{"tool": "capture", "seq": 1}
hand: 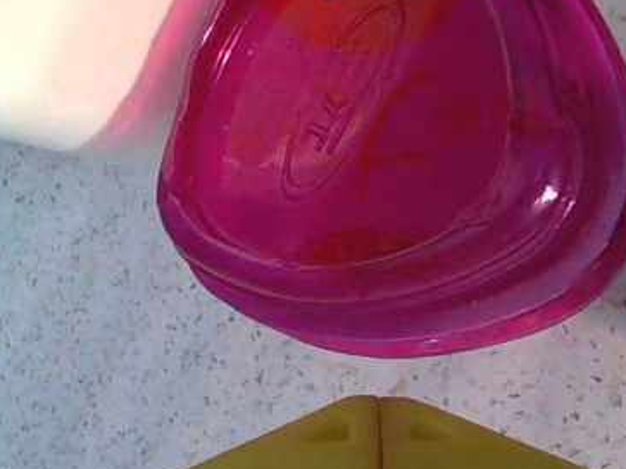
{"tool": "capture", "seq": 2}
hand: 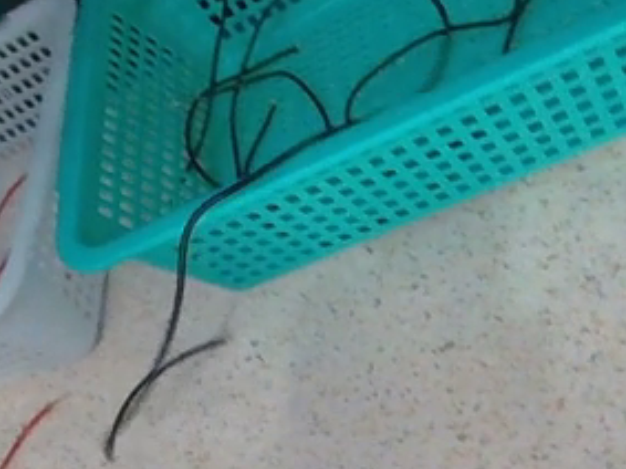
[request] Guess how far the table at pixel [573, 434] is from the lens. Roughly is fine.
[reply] Roughly 14 inches
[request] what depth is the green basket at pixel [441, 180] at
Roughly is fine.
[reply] Roughly 16 inches
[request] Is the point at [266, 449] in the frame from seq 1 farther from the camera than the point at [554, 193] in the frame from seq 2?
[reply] No
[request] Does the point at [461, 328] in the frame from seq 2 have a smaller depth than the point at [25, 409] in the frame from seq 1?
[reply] No
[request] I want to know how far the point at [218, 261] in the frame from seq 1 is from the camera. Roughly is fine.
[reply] Roughly 6 inches
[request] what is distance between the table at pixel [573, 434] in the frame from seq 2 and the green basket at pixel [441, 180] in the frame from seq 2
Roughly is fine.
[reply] Roughly 5 inches
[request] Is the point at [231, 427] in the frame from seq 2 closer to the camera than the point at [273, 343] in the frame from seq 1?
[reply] No
